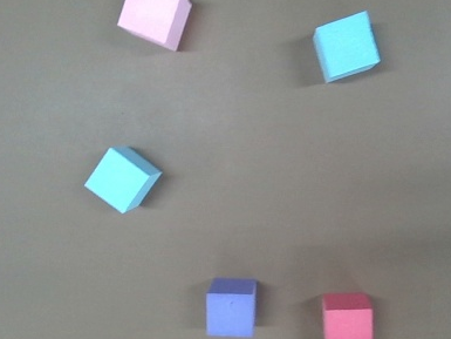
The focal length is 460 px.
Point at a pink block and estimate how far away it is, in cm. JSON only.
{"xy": [156, 7], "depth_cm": 52.8}
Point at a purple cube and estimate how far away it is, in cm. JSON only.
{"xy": [232, 297], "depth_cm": 59.0}
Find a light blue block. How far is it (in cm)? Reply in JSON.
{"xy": [122, 180], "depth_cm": 56.5}
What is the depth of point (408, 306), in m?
0.645
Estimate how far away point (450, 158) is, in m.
0.606
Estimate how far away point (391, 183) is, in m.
0.614
